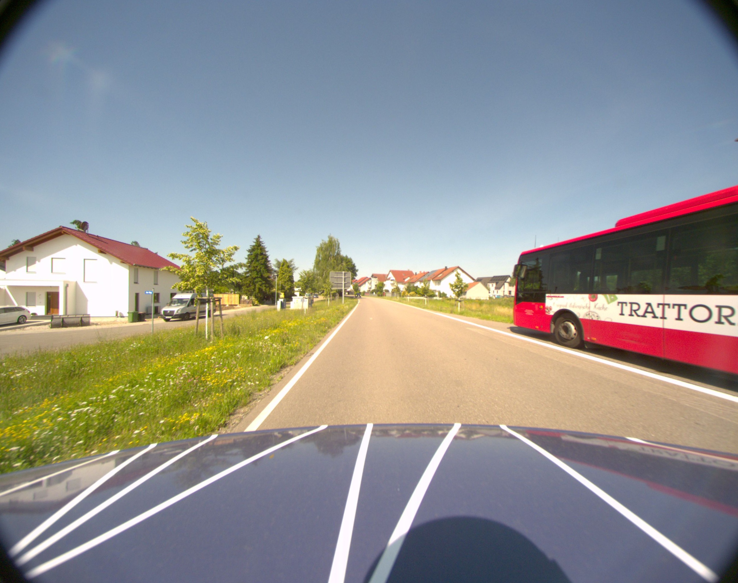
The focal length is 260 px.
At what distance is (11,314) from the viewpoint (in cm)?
1936

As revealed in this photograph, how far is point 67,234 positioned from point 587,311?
3733 centimetres

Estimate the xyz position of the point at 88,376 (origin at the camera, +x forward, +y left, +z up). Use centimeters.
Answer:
(623, 679, -197)

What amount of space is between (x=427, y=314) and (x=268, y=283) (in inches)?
1607

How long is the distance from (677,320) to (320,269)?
61.7 meters

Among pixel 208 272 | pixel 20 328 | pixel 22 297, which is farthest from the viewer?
pixel 22 297

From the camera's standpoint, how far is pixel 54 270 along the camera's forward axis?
77.4ft

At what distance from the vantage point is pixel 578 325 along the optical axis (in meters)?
6.58

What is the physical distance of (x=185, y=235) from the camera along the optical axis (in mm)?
8677

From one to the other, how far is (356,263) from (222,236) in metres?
68.5

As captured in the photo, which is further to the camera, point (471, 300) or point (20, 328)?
point (471, 300)

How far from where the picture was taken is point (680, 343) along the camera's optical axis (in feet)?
14.4

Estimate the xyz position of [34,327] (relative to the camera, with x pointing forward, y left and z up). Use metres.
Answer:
(20.14, 26.11, -2.56)

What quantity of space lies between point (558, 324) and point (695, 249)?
3.16m

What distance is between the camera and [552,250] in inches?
303

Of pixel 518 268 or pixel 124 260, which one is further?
pixel 124 260

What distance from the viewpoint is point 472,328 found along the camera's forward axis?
11.4 meters

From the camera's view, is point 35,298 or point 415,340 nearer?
point 415,340

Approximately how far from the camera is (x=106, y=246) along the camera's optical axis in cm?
2509

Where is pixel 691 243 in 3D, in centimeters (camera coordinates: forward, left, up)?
(593, -733, 116)

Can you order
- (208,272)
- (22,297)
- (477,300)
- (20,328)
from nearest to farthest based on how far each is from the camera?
(208,272)
(20,328)
(22,297)
(477,300)

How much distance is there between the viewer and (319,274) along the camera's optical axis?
6491 cm

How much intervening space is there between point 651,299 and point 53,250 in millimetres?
39002
